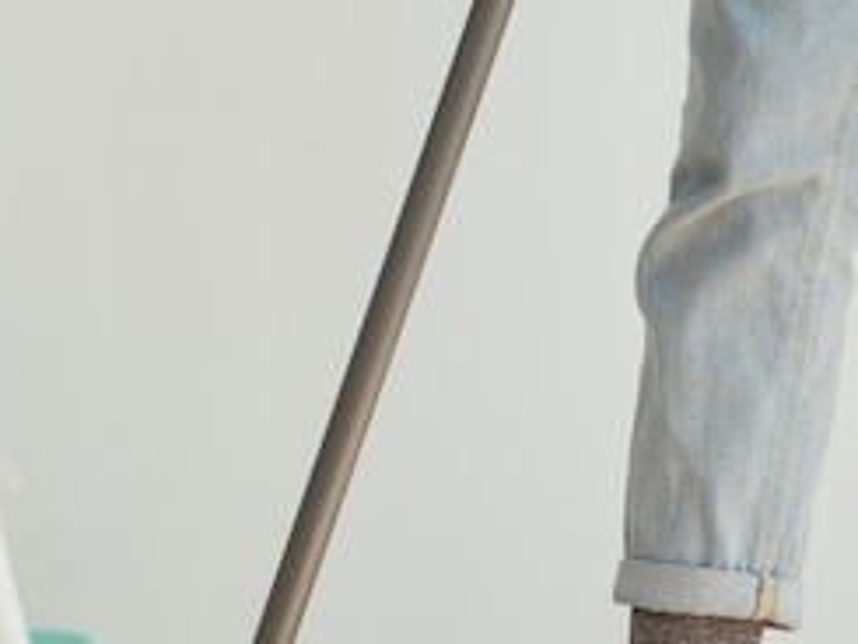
- What is the distance between the camera and the point at (421, 404)?
- 3.25m.
- Tell me the distance from the viewpoint to the rolled-up jean cuff at (709, 593).
- 2.53m.
- Compute the depth of the point at (110, 82) in camera coordinates.
- 3.21m.
- Estimate the distance from the camera to the point at (274, 208).
- 3.22m.
- Range to the point at (159, 533)?
- 3.28m.
- Estimate, in the real 3D scene, the distance from the point at (274, 208) to the rolled-up jean cuff at (709, 593).
- 0.80m.
